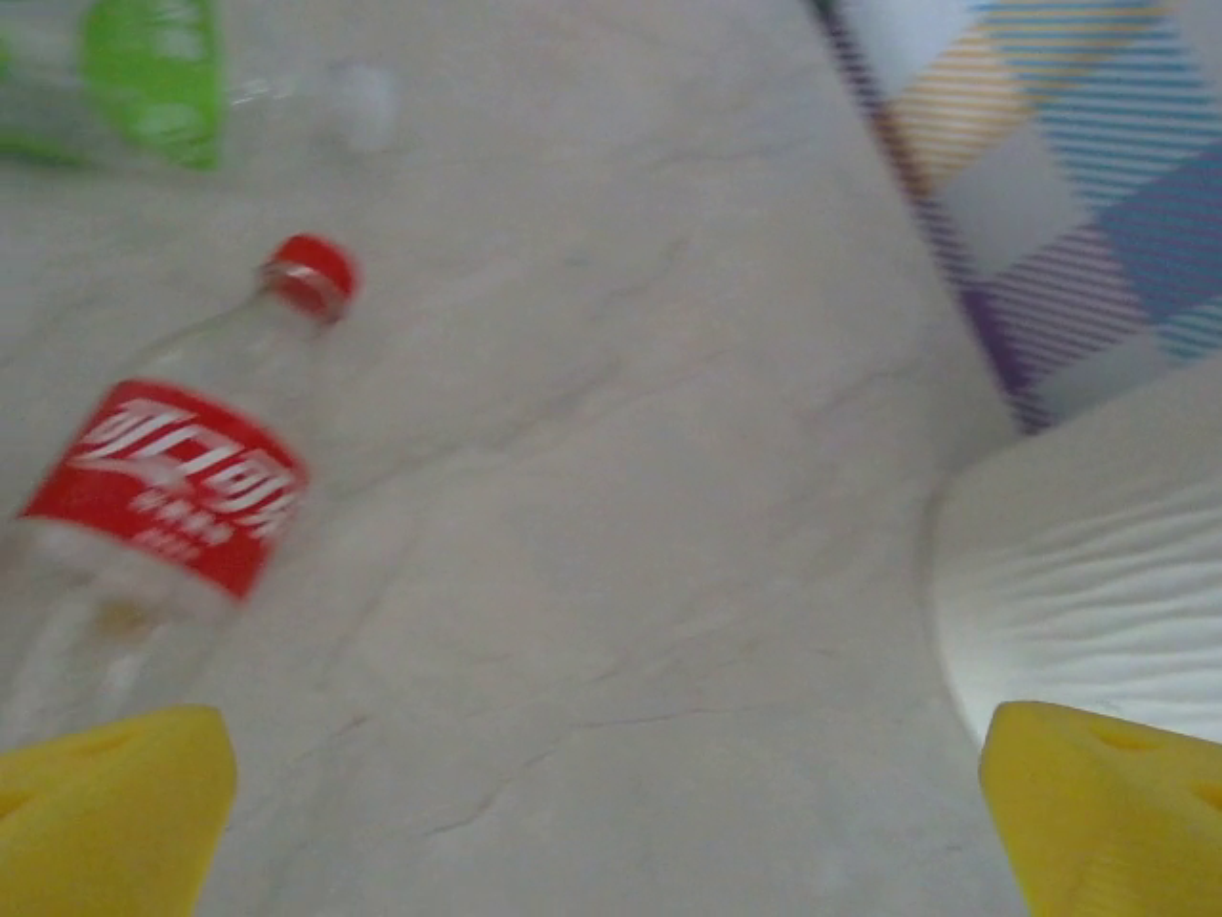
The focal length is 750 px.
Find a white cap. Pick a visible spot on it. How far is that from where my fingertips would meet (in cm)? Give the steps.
Where the fingertips would meet: at (606, 744), depth ≈ 9.3 cm
White cap: at (363, 90), depth ≈ 29.5 cm
Forward = object depth - fingertip depth = 29.5 - 9.3 = 20.2 cm
Right of the fingertips ≈ -9.4 cm
Down from the fingertips ≈ -18.2 cm
Straight-line distance = sqrt(forward^2 + right^2 + down^2) = sqrt(20.2^2 + (-9.4)^2 + (-18.2)^2) = 28.8 cm
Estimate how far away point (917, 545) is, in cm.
42.4
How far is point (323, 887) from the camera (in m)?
0.232
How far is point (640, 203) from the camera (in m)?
0.413
